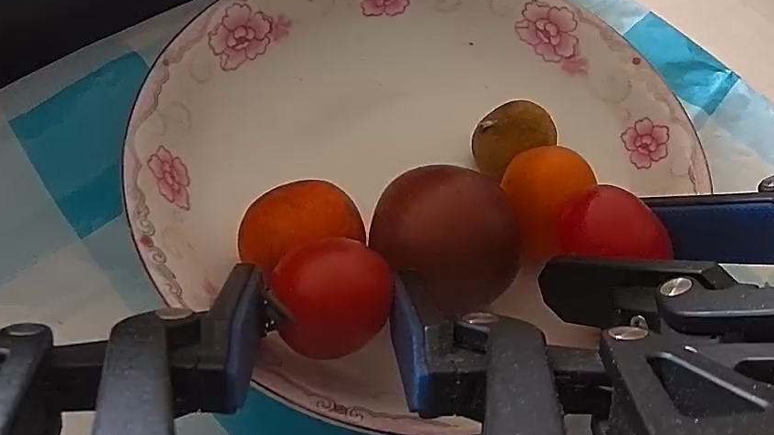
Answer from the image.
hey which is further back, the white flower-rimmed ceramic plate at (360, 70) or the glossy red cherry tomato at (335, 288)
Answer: The white flower-rimmed ceramic plate
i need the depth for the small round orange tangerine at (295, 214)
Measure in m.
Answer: ~0.177 metres
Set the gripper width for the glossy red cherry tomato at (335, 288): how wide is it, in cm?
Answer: ~2.4 centimetres
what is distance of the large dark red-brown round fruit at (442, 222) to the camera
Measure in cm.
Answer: ~17.0 centimetres
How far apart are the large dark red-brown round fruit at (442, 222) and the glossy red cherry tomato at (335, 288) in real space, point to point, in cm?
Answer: ~4.0 centimetres
